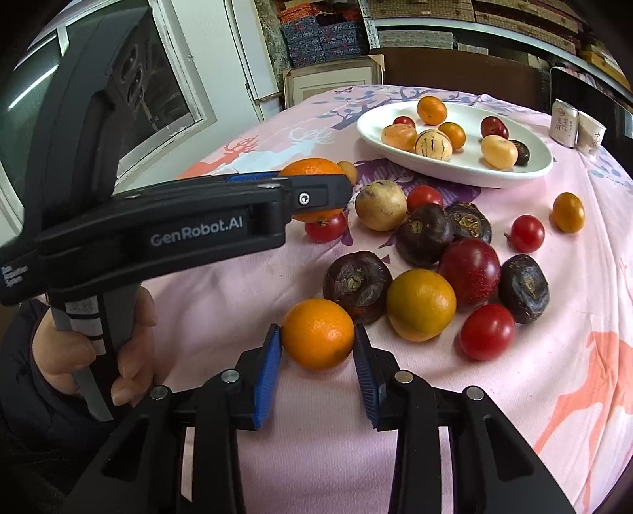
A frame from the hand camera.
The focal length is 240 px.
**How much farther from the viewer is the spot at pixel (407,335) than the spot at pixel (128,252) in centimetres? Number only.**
6.4

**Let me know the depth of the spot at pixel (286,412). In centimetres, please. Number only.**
10.8

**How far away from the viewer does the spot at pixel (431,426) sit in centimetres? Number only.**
5.2

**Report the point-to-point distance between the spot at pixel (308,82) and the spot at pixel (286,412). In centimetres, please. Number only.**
156.3

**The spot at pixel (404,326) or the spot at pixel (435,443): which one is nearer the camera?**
spot at pixel (435,443)

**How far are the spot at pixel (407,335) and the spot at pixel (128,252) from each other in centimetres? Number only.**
11.7

